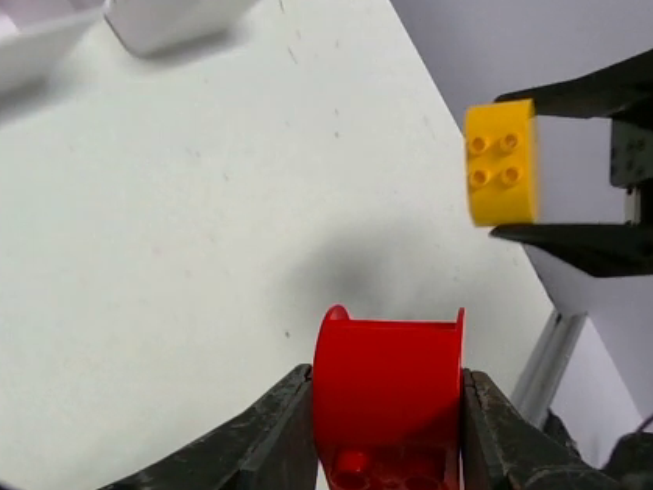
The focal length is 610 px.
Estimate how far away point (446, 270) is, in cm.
57.7
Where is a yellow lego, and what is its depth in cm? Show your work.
Position in the image: (504, 186)
Edges: (499, 103), (504, 224)
Span in pixels = sqrt((504 - 499)**2 + (224 - 103)**2) = 121 px
True span ~ 6.1 cm
Distance = focal length * true span / span in pixels = 610 * 6.1 / 121 = 30.8 cm
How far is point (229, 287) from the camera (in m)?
0.385
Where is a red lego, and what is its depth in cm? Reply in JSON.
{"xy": [385, 378], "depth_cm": 12.9}
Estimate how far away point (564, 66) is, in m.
0.634
